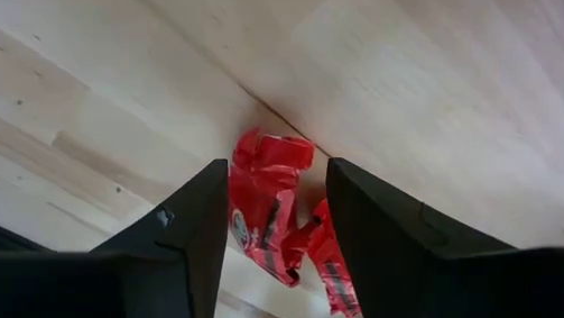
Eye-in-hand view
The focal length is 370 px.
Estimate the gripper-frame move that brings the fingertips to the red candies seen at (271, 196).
left by 0.4 centimeters, down by 0.7 centimeters, forward by 0.1 centimeters
